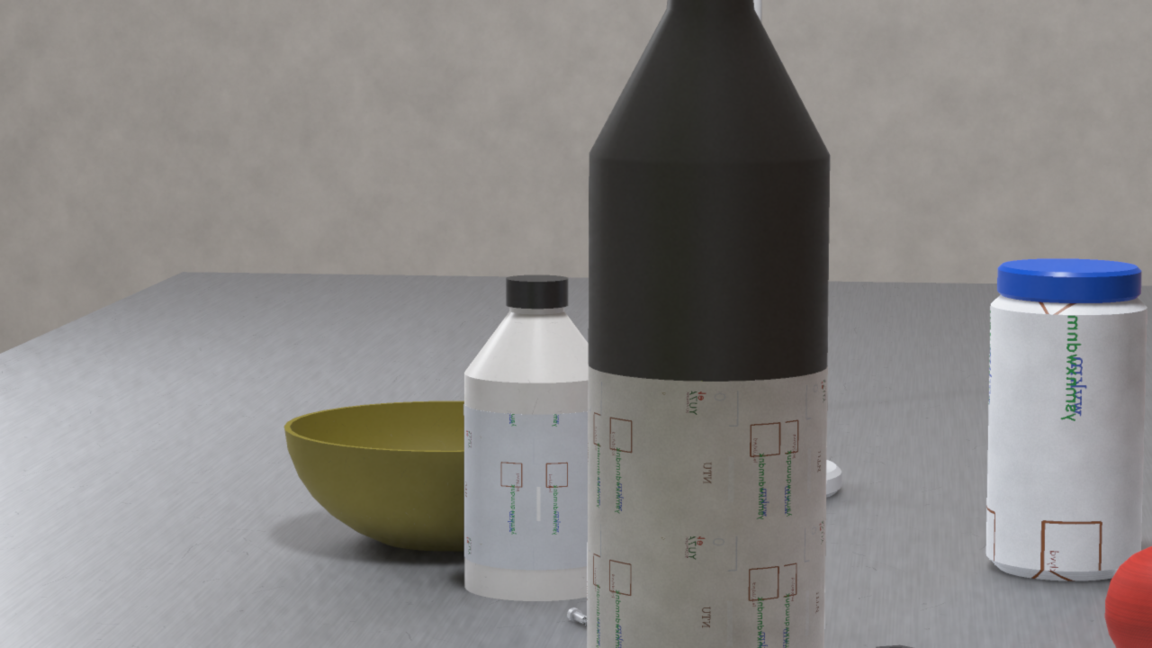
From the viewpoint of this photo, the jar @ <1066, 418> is one hundred fifty-one centimetres away.
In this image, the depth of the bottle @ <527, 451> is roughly one hundred forty-seven centimetres.
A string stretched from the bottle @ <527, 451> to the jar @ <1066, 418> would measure twenty-six centimetres.
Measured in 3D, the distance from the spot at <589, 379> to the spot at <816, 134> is twelve centimetres.
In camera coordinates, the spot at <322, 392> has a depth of two hundred fifteen centimetres.
